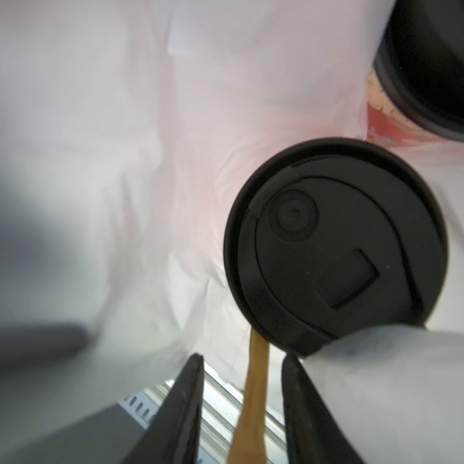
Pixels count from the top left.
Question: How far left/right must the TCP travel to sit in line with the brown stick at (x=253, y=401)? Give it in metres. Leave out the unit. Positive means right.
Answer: 0.004

